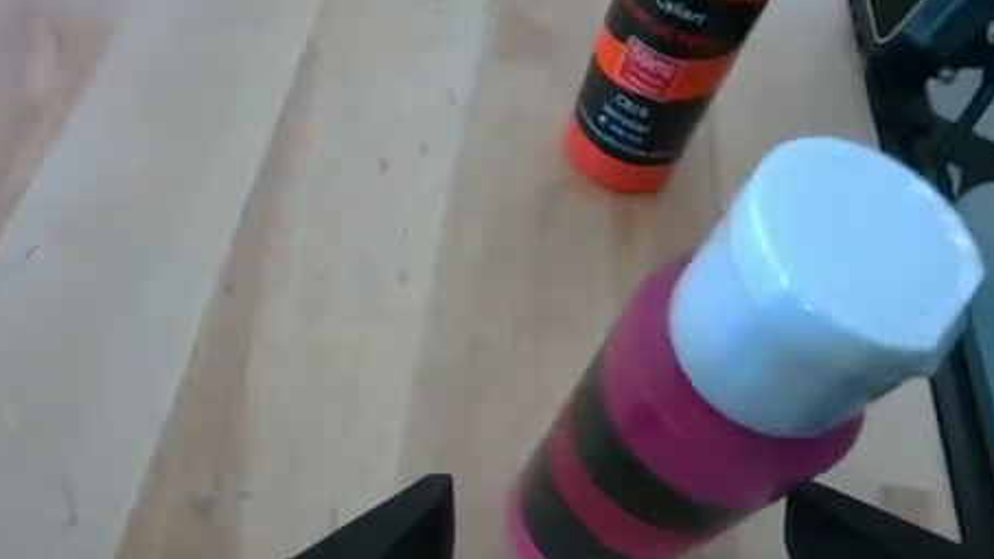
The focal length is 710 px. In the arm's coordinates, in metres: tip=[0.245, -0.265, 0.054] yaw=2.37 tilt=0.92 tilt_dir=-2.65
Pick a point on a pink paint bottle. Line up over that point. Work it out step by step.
Pink paint bottle: pixel (730, 400)
Going straight down, the gripper lands at: (623, 507)
Offset right in the picture: about -0.006 m, ignoring height (the point only appears right of the landing spot because of the viewpoint)
Offset up in the picture: about -0.001 m
Picture right, in the arm's axes = (cos(yaw), sin(yaw)) = (cos(2.37), sin(2.37)) = (-0.717, 0.697)
Picture up, in the arm's axes = (-sin(yaw), cos(yaw)) = (-0.697, -0.717)
Move = offset right * picture right + offset up * picture up = -0.006 * (-0.717, 0.697) + (-0.001) * (-0.697, -0.717) = (0.005, -0.003) m
Goal = tip + move = (0.245, -0.265) + (0.005, -0.003) = (0.250, -0.268) m
Length of the move = sqrt(0.005^2 + (-0.003)^2) = 0.006 m
Lined up already (within 0.02 m)? 0.006 < 0.02, so yes
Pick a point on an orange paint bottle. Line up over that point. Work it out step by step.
Orange paint bottle: pixel (660, 82)
Going straight down, the gripper lands at: (623, 507)
Offset right in the picture: about 0.016 m
Offset up in the picture: about 0.106 m
Picture right, in the arm's axes = (cos(yaw), sin(yaw)) = (cos(2.37), sin(2.37)) = (-0.717, 0.697)
Picture up, in the arm's axes = (-sin(yaw), cos(yaw)) = (-0.697, -0.717)
Move = offset right * picture right + offset up * picture up = 0.016 * (-0.717, 0.697) + 0.106 * (-0.697, -0.717) = (-0.085, -0.065) m
Goal = tip + move = (0.245, -0.265) + (-0.085, -0.065) = (0.160, -0.330) m
Length of the move = sqrt((-0.085)^2 + (-0.065)^2) = 0.107 m
Lined up already (within 0.02 m)? 0.107 >= 0.02, so no
